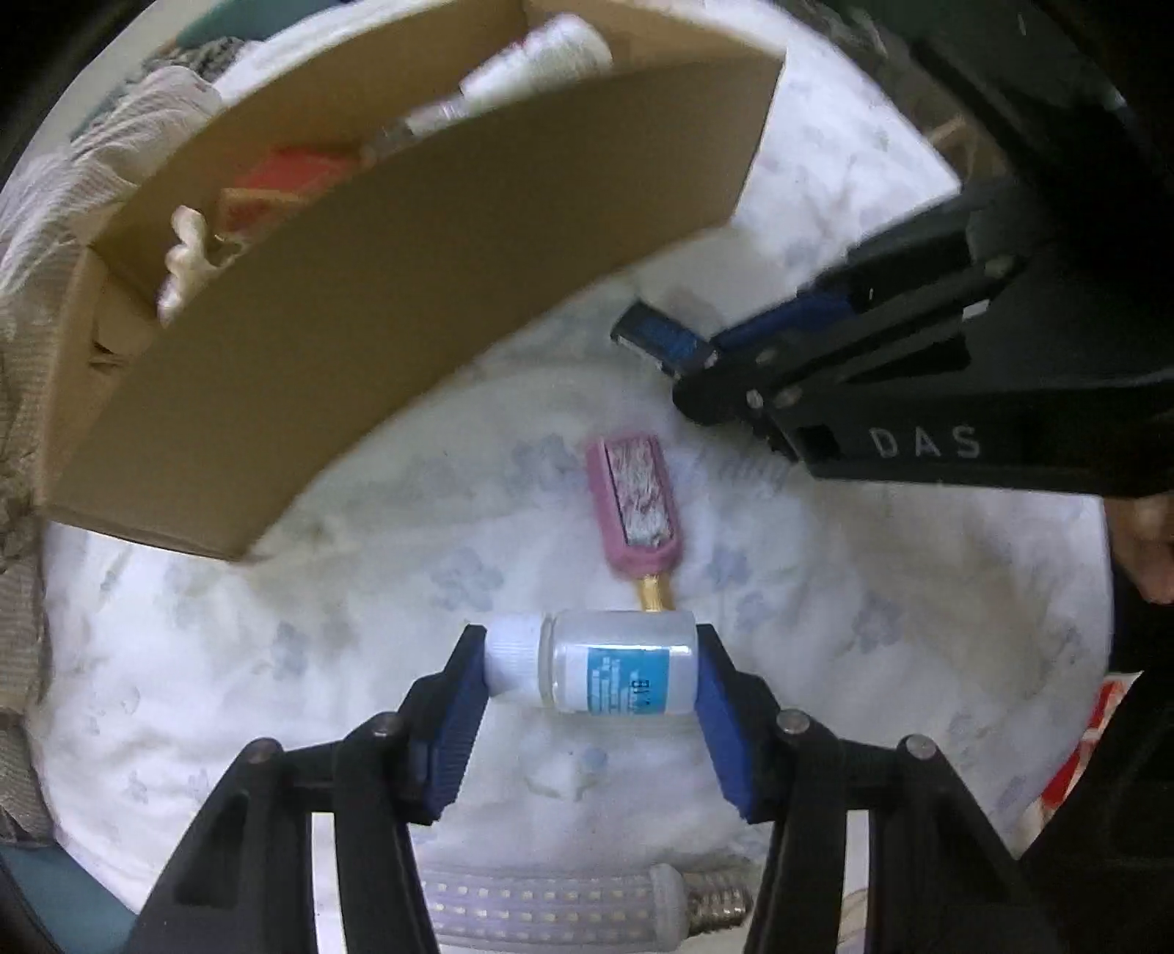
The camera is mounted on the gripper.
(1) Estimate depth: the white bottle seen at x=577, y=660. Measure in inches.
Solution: 4.2 in.
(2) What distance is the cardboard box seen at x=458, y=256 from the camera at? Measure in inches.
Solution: 4.3 in.
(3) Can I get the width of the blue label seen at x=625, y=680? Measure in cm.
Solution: 1.9 cm.
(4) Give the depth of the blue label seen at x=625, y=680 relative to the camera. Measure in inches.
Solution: 4.1 in.
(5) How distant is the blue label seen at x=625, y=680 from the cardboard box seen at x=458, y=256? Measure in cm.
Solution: 12.3 cm.
